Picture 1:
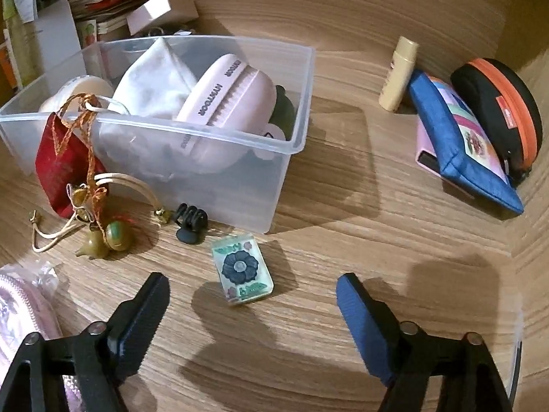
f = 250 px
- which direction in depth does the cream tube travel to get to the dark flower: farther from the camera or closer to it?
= closer
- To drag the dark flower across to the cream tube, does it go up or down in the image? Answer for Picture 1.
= up
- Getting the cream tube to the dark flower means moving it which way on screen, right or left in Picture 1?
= left
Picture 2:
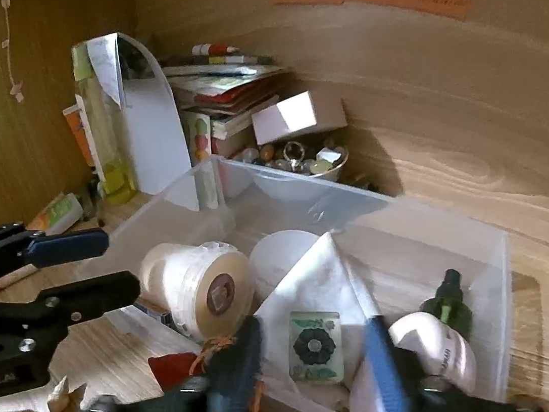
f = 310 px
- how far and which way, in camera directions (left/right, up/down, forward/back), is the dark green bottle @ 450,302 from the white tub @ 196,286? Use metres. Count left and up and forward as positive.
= [-0.163, -0.016, +0.035]
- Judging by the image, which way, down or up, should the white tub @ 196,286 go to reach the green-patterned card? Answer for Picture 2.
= down
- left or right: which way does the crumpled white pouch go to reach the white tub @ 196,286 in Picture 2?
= left
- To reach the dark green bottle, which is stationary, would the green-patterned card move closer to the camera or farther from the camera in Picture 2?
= farther
